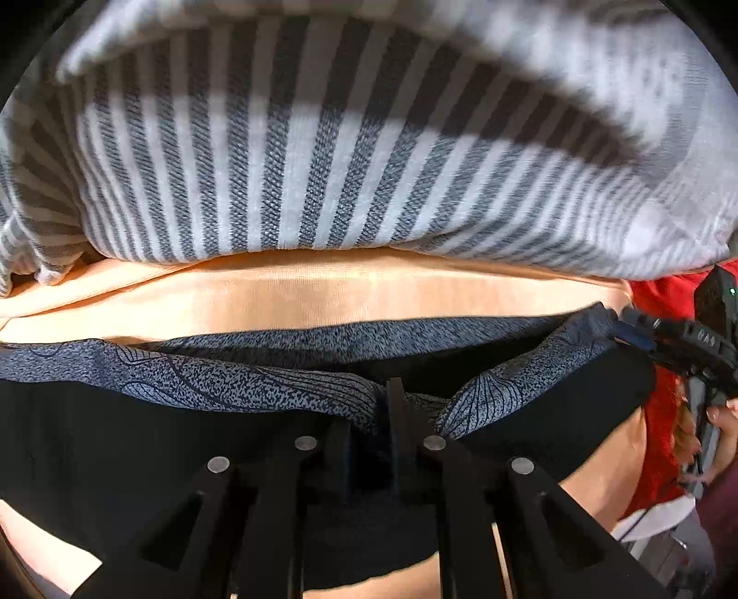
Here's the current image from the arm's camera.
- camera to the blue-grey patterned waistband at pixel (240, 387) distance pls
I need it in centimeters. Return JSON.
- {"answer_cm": 11.9}
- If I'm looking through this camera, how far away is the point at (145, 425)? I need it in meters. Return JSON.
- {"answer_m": 0.118}
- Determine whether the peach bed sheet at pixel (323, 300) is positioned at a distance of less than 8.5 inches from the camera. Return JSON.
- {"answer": true}
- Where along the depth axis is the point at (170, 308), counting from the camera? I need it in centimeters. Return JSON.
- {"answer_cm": 14.2}
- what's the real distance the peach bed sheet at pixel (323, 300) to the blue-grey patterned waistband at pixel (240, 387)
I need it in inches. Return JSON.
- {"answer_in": 2.7}
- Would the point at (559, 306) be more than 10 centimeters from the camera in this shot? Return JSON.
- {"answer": true}
